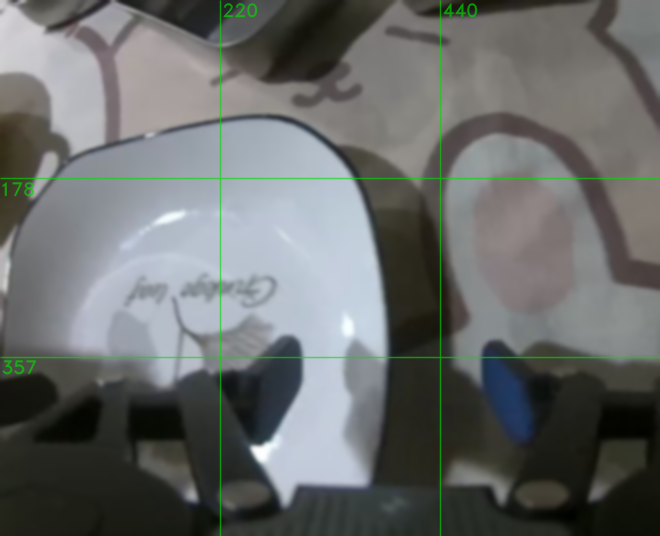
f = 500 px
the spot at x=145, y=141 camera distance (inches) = 8.6
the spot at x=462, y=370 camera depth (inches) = 7.6
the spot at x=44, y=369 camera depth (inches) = 8.6
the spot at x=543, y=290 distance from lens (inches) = 7.6
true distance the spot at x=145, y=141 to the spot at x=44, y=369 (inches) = 4.8
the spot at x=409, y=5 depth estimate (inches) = 9.6
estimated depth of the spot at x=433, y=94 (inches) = 9.1
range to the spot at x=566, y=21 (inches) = 8.9
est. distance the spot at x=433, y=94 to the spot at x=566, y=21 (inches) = 3.5
